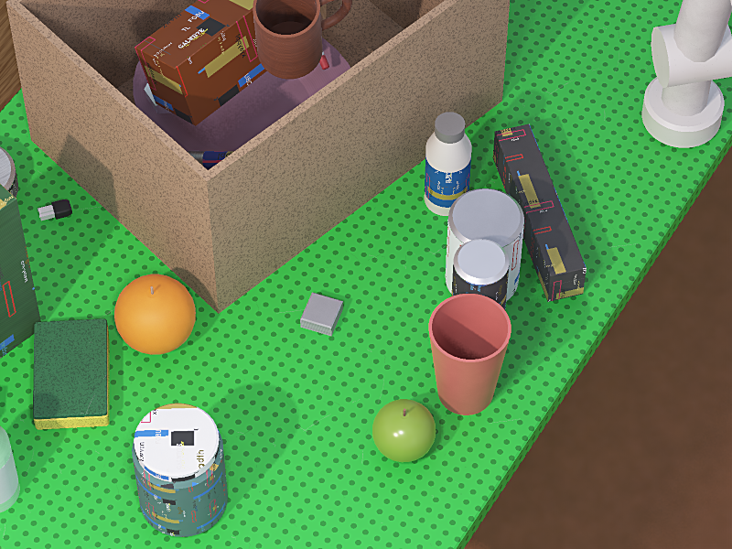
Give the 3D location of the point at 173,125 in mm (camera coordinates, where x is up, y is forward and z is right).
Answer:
(152, 2466, -197)

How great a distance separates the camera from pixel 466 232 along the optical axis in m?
2.336

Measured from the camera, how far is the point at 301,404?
2.353 meters

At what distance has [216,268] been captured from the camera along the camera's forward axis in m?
2.351

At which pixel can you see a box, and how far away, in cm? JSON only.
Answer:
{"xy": [201, 58], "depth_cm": 237.2}

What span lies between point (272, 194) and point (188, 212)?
85 mm

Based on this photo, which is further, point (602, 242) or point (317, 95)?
point (602, 242)

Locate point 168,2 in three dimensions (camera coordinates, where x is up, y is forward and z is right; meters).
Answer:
(0.287, 2.543, -0.208)

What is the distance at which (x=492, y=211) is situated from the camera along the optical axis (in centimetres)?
235.0

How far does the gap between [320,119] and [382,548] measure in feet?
1.354

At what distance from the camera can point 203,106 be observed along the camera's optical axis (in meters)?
2.400

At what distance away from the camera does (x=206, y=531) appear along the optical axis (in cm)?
227.4

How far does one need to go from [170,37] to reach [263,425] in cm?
39.6

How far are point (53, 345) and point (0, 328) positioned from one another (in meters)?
0.055

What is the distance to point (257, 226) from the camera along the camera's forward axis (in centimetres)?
235.7

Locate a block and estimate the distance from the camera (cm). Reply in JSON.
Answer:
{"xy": [321, 314], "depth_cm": 239.4}

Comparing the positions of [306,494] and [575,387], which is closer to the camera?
[306,494]

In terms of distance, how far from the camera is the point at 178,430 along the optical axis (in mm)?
2200

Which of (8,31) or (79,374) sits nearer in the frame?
(79,374)
